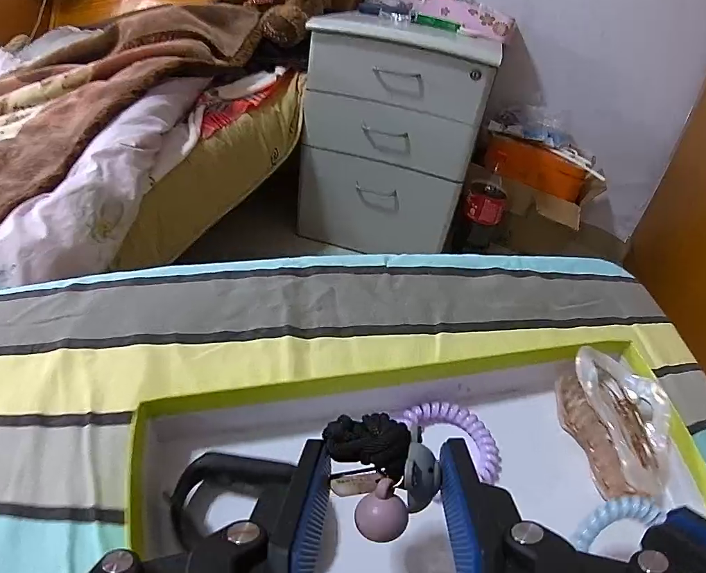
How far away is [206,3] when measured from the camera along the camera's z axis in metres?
0.84

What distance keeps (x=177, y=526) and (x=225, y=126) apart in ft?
2.48

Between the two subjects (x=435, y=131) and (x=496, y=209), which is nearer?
(x=435, y=131)

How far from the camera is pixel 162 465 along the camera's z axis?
0.548 feet

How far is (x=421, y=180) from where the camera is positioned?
0.94m

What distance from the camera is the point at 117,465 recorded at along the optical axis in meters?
0.17

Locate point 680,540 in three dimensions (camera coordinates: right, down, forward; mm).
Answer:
(115, 86, 96)

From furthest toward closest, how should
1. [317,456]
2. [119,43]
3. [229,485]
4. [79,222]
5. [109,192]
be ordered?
[119,43] > [109,192] > [79,222] > [229,485] > [317,456]

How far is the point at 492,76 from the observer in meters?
0.75

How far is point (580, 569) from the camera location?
5.6cm

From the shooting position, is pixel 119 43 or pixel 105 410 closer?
pixel 105 410

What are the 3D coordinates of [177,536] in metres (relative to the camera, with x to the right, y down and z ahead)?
(-0.071, 0.095, 0.136)

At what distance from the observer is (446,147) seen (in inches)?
34.42

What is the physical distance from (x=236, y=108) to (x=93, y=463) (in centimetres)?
77.8

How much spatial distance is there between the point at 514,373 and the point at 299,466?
15.3 cm

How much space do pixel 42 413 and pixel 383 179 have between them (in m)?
0.88

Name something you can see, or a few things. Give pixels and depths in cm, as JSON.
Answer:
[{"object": "green-rimmed white tray", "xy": [136, 489], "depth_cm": 13.8}]

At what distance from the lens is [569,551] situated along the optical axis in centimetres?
6.2
